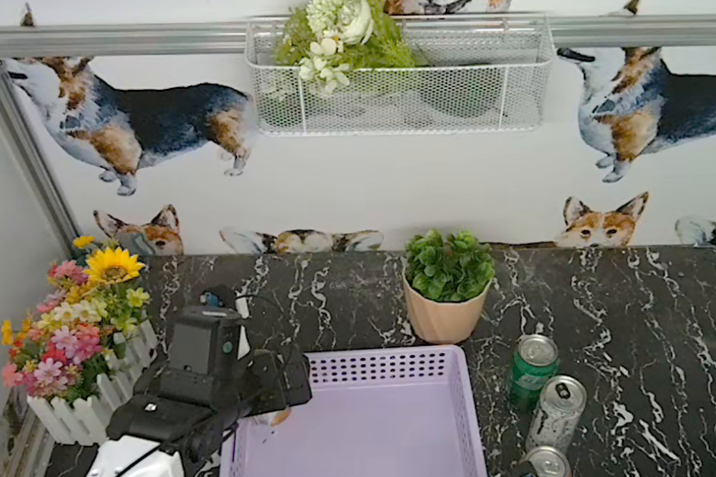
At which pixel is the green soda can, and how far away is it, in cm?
(535, 360), 96.2 cm
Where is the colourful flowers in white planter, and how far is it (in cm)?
(87, 333), 90.1 cm
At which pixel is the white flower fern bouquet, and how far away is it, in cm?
(342, 28), 79.3 cm
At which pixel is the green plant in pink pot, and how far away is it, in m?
(447, 277), 1.019 m
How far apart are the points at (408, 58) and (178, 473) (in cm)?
55.8
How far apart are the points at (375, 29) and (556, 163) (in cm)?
45.8
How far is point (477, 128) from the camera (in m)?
0.93
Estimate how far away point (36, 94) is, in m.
1.02
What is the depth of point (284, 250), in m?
1.27
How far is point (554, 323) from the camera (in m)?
1.15
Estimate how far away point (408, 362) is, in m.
1.02
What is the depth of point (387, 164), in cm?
112.8
